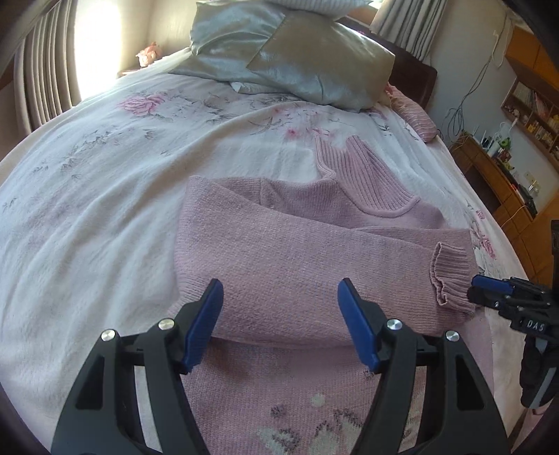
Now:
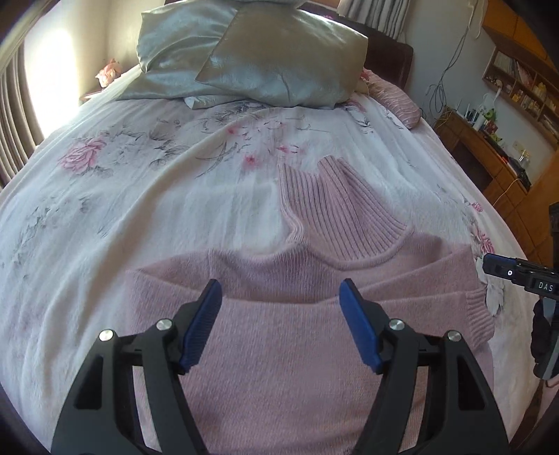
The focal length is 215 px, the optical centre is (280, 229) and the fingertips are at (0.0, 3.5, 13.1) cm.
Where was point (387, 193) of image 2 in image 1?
[400, 175]
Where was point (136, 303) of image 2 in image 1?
[198, 195]
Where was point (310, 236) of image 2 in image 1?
[340, 180]
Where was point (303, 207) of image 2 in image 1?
[333, 167]
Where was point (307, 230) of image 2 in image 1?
[338, 177]
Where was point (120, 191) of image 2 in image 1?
[182, 131]
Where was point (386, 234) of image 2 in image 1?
[397, 199]
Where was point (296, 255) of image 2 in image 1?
[330, 186]
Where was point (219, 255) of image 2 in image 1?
[269, 182]
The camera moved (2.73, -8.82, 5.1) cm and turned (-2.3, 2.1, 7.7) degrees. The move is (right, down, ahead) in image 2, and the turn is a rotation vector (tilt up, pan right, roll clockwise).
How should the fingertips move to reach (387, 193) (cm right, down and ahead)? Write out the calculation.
In image 1: (400, 175)
Lens distortion: too large to triangulate
Depth ≈ 30.1 cm
Right of the camera ≈ 16.7 cm
Down from the camera ≈ -5.7 cm
From the fingertips = (right, down, depth) - fingertips = (16.7, -5.7, 30.1) - (0.0, 3.5, 13.1) = (16.7, -9.2, 17.0) cm
Would the fingertips close on that exact spot? no
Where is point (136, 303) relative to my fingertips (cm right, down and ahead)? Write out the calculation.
In image 1: (198, 195)
Lens distortion: too large to triangulate
Depth ≈ 13.8 cm
Right of the camera ≈ -11.7 cm
Down from the camera ≈ 6.0 cm
From the fingertips = (right, down, depth) - fingertips = (-11.7, 6.0, 13.8) - (0.0, 3.5, 13.1) = (-11.7, 2.5, 0.7) cm
Would the fingertips close on that exact spot? no
